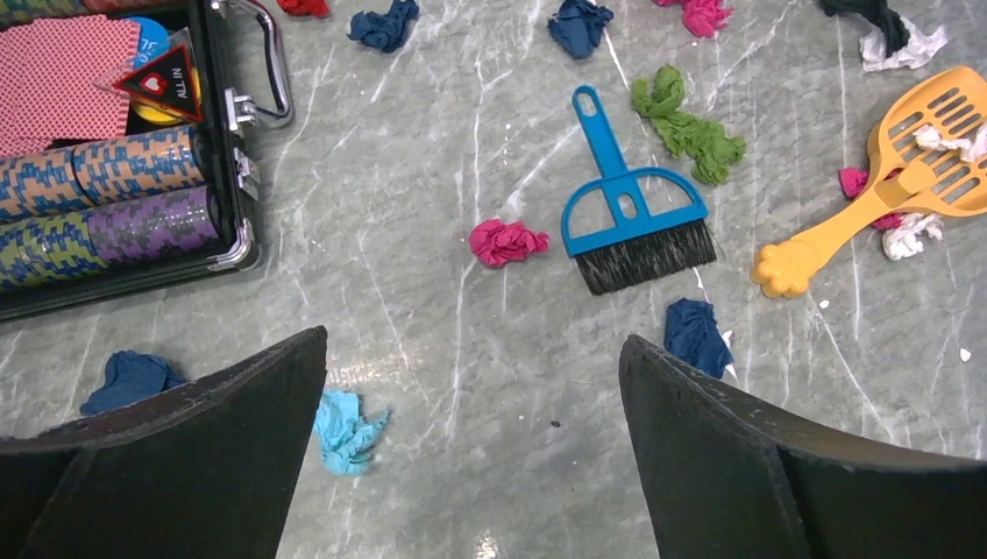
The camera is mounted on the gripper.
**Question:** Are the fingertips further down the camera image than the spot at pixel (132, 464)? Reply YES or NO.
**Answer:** NO

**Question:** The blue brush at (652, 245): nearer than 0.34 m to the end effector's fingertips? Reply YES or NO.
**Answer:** YES

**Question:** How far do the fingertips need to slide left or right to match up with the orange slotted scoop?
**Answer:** 0.364 m right

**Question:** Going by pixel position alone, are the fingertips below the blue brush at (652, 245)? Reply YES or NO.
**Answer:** YES

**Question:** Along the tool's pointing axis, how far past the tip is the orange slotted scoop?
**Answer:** 0.218 m

